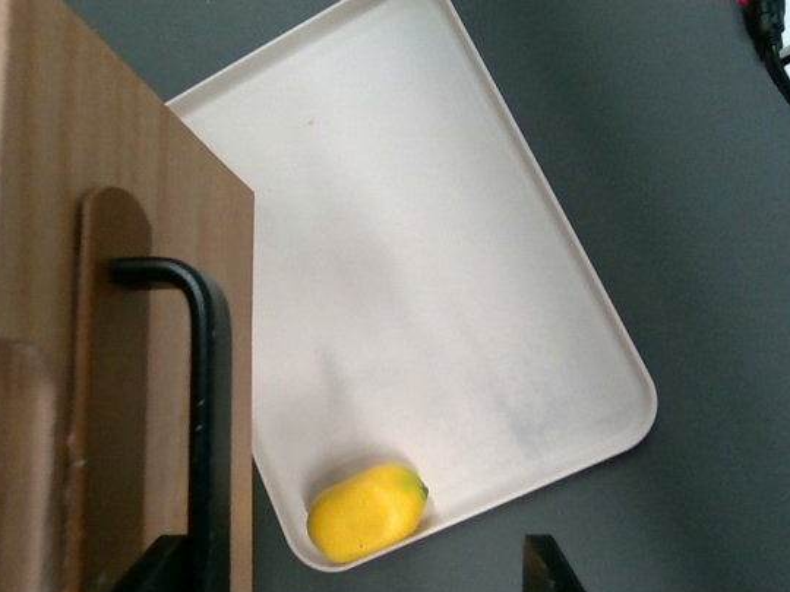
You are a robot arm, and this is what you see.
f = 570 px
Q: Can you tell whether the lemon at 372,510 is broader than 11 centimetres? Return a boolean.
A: False
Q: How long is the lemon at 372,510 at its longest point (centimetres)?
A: 8.1 centimetres
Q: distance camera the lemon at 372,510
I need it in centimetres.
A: 34.9 centimetres
